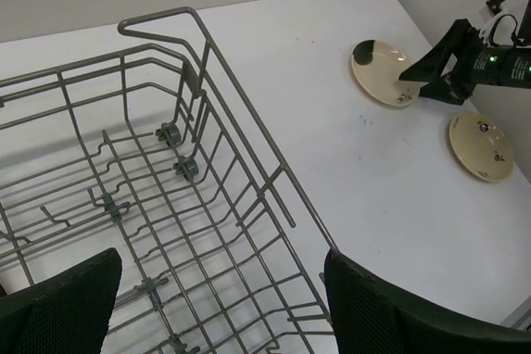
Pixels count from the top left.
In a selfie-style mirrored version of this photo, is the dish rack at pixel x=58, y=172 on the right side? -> yes
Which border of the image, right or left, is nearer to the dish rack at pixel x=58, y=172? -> left
